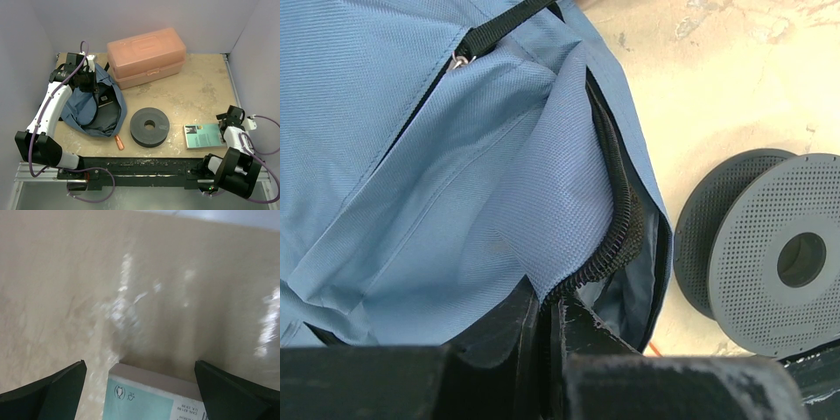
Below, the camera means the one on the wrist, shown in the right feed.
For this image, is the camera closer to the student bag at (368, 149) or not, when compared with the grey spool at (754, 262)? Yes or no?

Yes

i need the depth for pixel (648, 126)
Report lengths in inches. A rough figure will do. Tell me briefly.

The depth at pixel (648, 126) is 14 inches.

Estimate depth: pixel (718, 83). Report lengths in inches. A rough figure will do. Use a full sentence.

The estimated depth of pixel (718, 83) from the camera is 14 inches.

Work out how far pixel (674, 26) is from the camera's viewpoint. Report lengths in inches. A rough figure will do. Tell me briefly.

Along the camera's viewing axis, pixel (674, 26) is 13 inches out.

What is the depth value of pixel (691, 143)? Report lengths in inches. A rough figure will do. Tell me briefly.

The z-distance from the camera to pixel (691, 143) is 14 inches.

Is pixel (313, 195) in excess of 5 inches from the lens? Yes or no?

Yes

